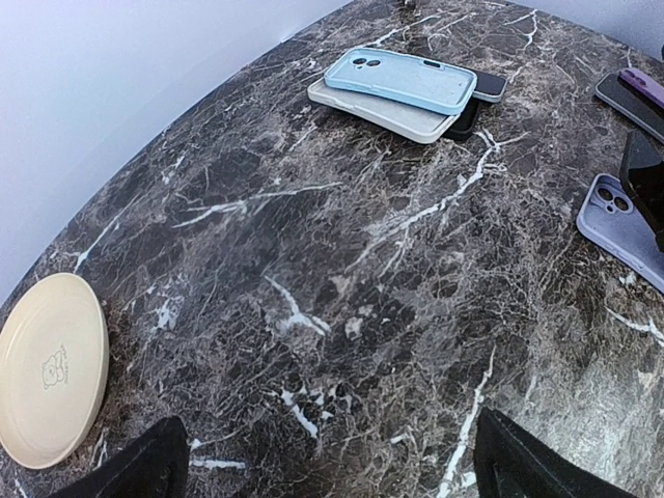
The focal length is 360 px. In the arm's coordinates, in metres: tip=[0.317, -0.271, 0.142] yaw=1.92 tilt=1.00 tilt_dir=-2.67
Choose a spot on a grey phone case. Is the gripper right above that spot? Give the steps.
Grey phone case: at (620, 232)
Going straight down, the gripper lands at: (369, 446)
Error right in the picture: about 0.223 m
Error up in the picture: about 0.126 m
Picture right, in the arm's axes = (cos(yaw), sin(yaw)) = (cos(1.92), sin(1.92)) = (-0.342, 0.940)
Picture up, in the arm's axes = (-sin(yaw), cos(yaw)) = (-0.940, -0.342)
Move = error right * picture right + error up * picture up = 0.223 * (-0.342, 0.940) + 0.126 * (-0.940, -0.342) = (-0.195, 0.167) m
Target = tip + move = (0.317, -0.271) + (-0.195, 0.167) = (0.122, -0.104) m
Length of the move = sqrt((-0.195)^2 + 0.167^2) = 0.257 m
Lined up (within 0.02 m)? 0.257 >= 0.02, so no
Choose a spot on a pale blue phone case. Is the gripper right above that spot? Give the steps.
Pale blue phone case: at (432, 85)
Going straight down, the gripper lands at: (369, 446)
Error right in the picture: about 0.089 m
Error up in the picture: about 0.300 m
Picture right, in the arm's axes = (cos(yaw), sin(yaw)) = (cos(1.92), sin(1.92)) = (-0.342, 0.940)
Picture up, in the arm's axes = (-sin(yaw), cos(yaw)) = (-0.940, -0.342)
Move = error right * picture right + error up * picture up = 0.089 * (-0.342, 0.940) + 0.300 * (-0.940, -0.342) = (-0.312, -0.019) m
Target = tip + move = (0.317, -0.271) + (-0.312, -0.019) = (0.005, -0.290) m
Length of the move = sqrt((-0.312)^2 + (-0.019)^2) = 0.313 m
Lined up (within 0.02 m)? 0.313 >= 0.02, so no
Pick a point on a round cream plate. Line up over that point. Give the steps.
Round cream plate: at (54, 337)
Going straight down, the gripper lands at: (369, 446)
Error right in the picture: about -0.311 m
Error up in the picture: about 0.078 m
Picture right, in the arm's axes = (cos(yaw), sin(yaw)) = (cos(1.92), sin(1.92)) = (-0.342, 0.940)
Picture up, in the arm's axes = (-sin(yaw), cos(yaw)) = (-0.940, -0.342)
Move = error right * picture right + error up * picture up = -0.311 * (-0.342, 0.940) + 0.078 * (-0.940, -0.342) = (0.033, -0.319) m
Target = tip + move = (0.317, -0.271) + (0.033, -0.319) = (0.350, -0.590) m
Length of the move = sqrt(0.033^2 + (-0.319)^2) = 0.321 m
Lined up before the move (within 0.02 m)? 0.321 >= 0.02, so no
